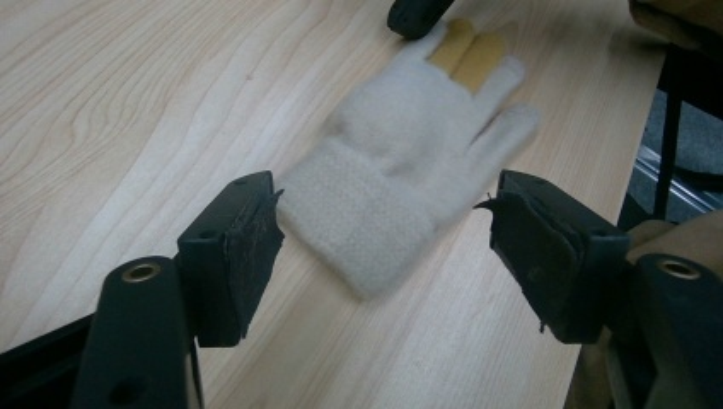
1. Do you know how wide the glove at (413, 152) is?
90mm
